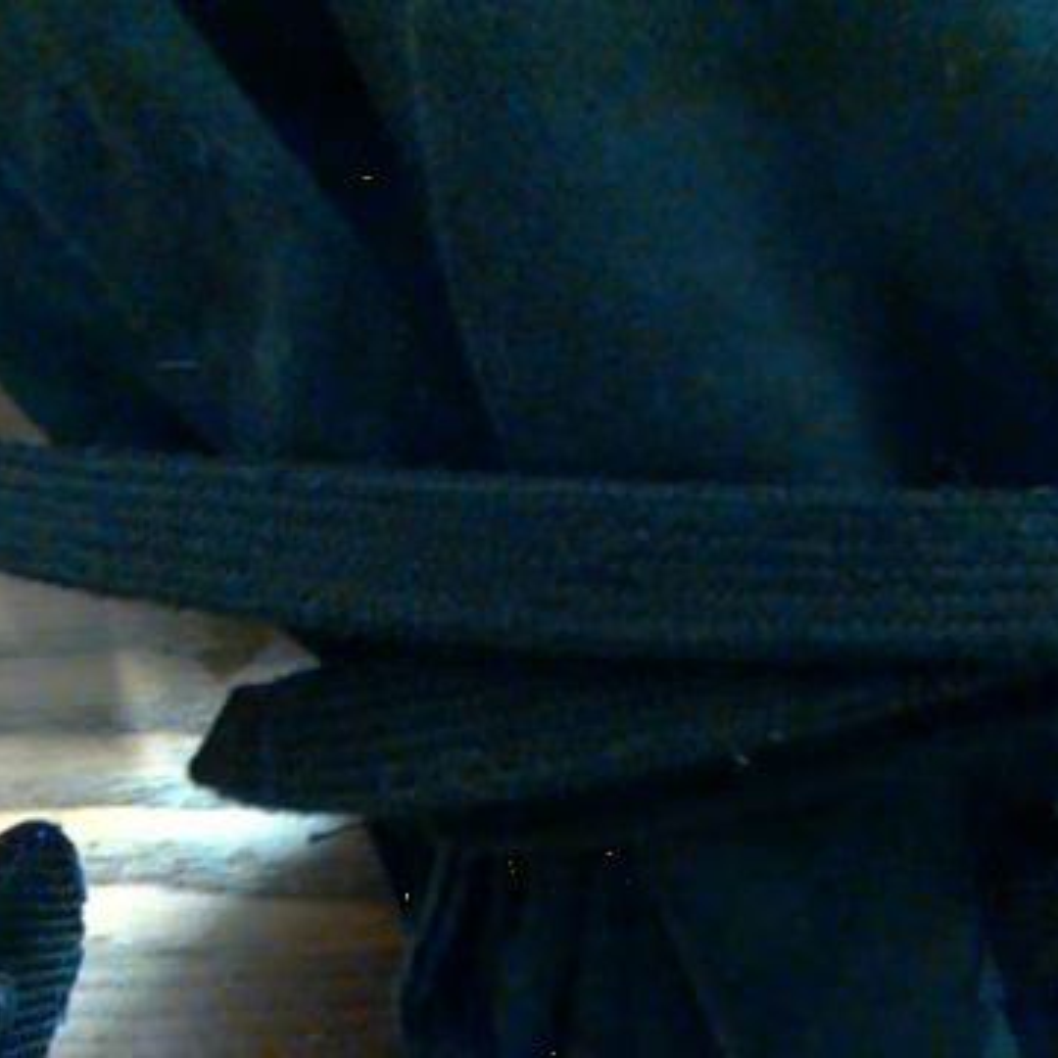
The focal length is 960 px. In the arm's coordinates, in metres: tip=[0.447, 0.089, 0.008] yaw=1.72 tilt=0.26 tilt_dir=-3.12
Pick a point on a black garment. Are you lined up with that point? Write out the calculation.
Black garment: pixel (539, 412)
Where the gripper would land: (501, 786)
Gap right in the picture: about 0.003 m
Gap up in the picture: about 0.045 m
Picture right, in the arm's axes = (cos(yaw), sin(yaw)) = (cos(1.72), sin(1.72)) = (-0.149, 0.989)
Picture up, in the arm's axes = (-sin(yaw), cos(yaw)) = (-0.989, -0.149)
Move = gap right * picture right + gap up * picture up = 0.003 * (-0.149, 0.989) + 0.045 * (-0.989, -0.149) = (-0.045, -0.004) m
Target = tip + move = (0.447, 0.089) + (-0.045, -0.004) = (0.402, 0.085) m
Length of the move = sqrt((-0.045)^2 + (-0.004)^2) = 0.045 m
Lined up (within 0.02 m)? 0.045 >= 0.02, so no
